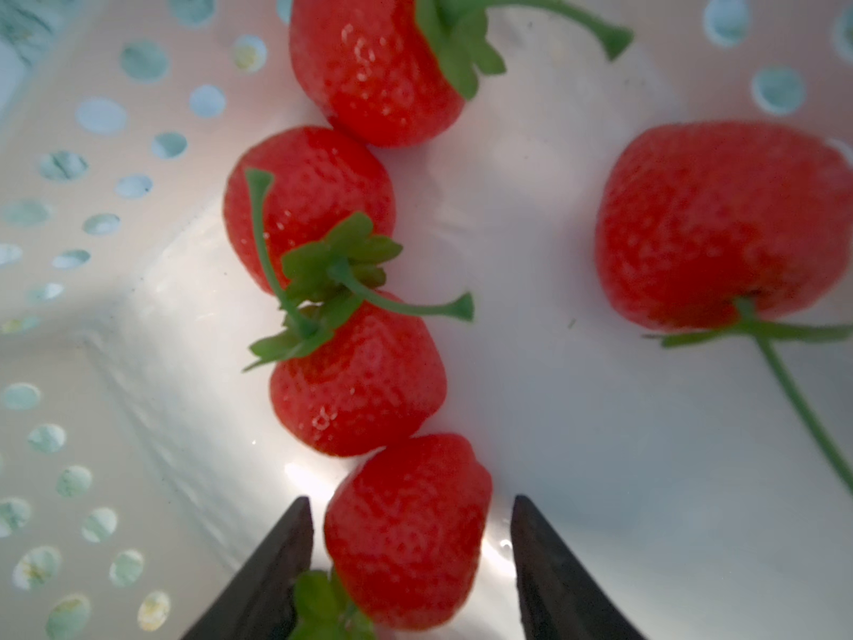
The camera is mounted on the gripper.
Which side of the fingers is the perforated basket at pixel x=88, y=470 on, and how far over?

Left: 10.5 centimeters

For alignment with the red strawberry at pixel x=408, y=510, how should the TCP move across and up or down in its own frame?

Right: 0.2 centimeters, up: 1.6 centimeters

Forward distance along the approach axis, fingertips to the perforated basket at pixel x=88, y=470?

Approximately 2.2 centimeters

